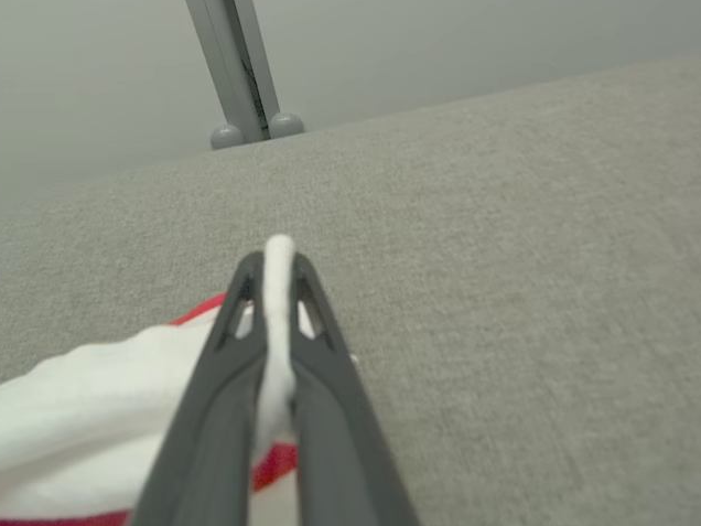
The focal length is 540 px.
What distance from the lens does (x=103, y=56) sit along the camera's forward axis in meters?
0.54

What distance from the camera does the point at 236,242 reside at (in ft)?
0.77

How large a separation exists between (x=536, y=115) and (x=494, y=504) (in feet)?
0.70

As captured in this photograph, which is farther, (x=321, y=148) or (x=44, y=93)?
(x=44, y=93)

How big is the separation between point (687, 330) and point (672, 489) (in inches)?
2.08

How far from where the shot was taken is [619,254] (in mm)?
200

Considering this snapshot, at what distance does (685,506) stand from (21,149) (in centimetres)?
69.0

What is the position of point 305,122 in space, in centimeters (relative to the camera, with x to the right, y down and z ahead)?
(-5.2, -16.1, 61.2)

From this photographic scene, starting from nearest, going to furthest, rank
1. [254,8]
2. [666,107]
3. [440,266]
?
1. [440,266]
2. [666,107]
3. [254,8]

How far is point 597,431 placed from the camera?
0.15m

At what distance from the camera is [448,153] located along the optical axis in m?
0.27

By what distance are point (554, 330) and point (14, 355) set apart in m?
0.20

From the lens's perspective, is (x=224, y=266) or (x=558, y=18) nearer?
(x=224, y=266)

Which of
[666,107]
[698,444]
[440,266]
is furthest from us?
[666,107]

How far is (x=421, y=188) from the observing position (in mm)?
249

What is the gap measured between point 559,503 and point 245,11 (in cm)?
52.3

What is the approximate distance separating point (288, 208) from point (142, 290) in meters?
0.08

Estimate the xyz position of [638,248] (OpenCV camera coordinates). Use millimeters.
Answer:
(99, -5, 200)

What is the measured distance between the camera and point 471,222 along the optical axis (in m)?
0.22

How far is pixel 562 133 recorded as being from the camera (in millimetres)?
269

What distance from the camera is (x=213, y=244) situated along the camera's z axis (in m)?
0.24

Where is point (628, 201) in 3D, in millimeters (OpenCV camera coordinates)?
(106, -24, 221)
